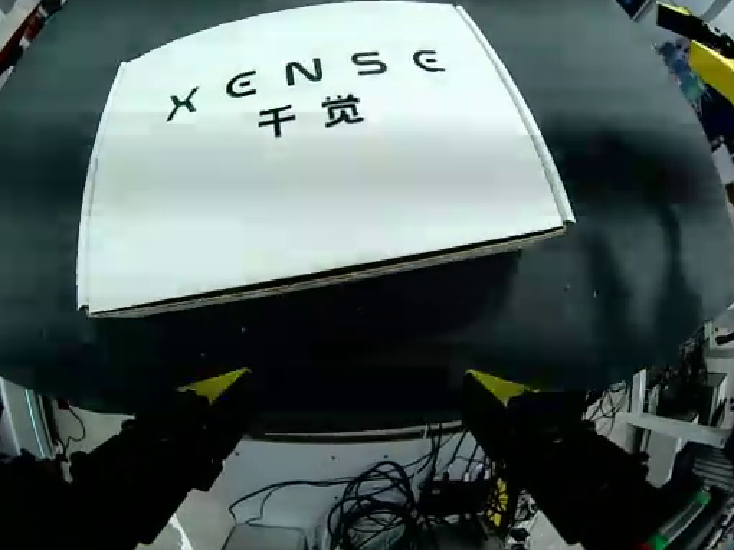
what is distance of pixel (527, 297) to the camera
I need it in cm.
approximately 13.6 cm
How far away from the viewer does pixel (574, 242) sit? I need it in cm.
approximately 14.3 cm
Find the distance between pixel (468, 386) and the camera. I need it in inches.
approximately 3.9 in
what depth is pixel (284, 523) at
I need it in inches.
approximately 26.4 in
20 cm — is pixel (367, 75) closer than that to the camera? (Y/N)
Y
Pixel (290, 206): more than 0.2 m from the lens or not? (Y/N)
N
